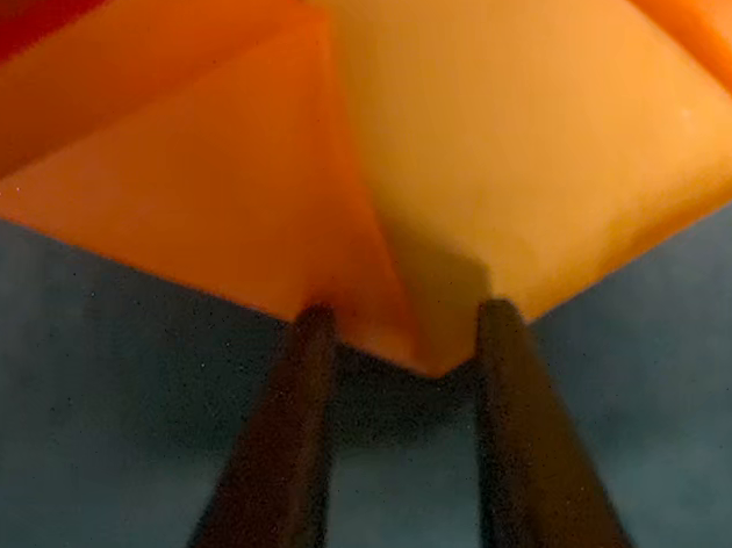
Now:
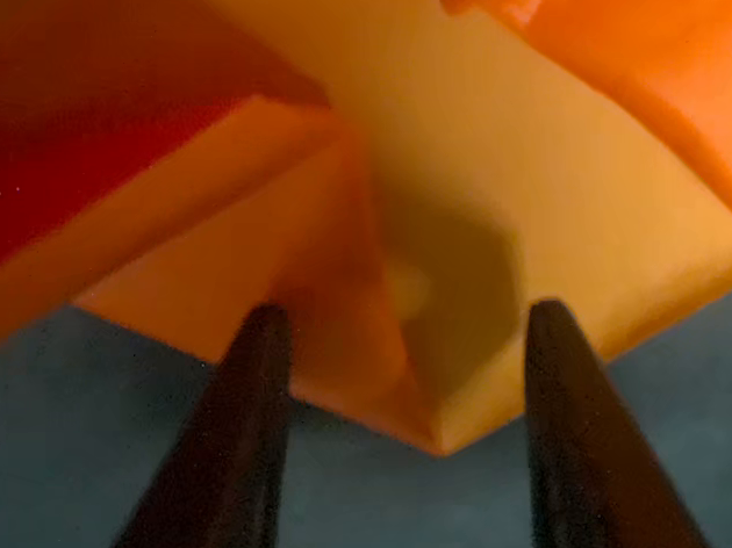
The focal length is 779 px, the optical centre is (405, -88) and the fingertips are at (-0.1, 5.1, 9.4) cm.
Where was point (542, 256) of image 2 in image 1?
[532, 159]
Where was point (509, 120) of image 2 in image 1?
[493, 6]
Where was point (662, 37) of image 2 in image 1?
out of view
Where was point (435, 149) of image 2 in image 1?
[414, 40]
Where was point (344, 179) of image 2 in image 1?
[315, 74]
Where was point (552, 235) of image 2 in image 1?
[543, 135]
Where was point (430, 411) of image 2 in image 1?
[419, 328]
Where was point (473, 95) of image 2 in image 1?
out of view
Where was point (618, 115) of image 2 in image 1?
out of view
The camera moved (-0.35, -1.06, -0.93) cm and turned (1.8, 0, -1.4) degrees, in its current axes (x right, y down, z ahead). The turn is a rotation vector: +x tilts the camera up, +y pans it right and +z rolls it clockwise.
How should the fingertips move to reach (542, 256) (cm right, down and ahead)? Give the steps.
In image 1: (532, 159)
Lens distortion: small, but non-square pixels can throw off triangulation
Depth by eye ≈ 9.2 cm
Right of the camera ≈ 1.6 cm
Down from the camera ≈ 3.8 cm
Offset = (right, down, depth) - fingertips = (1.6, 3.8, 9.2) - (-0.1, 5.1, 9.4) = (1.7, -1.3, -0.2) cm
Would closing now pinch that exact spot? maybe
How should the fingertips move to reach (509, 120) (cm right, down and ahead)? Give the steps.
In image 1: (493, 6)
Lens distortion: small, but non-square pixels can throw off triangulation
Depth by eye ≈ 9.1 cm
Right of the camera = (x - centre x) · depth / focal length = (509 - 405) · 9.1 / 779 = 1.2 cm
Down from the camera = (y - centre y) · depth / focal length = (120 - (-88)) · 9.1 / 779 = 2.4 cm
Offset = (right, down, depth) - fingertips = (1.2, 2.4, 9.1) - (-0.1, 5.1, 9.4) = (1.3, -2.7, -0.3) cm
Would closing now pinch that exact spot? no
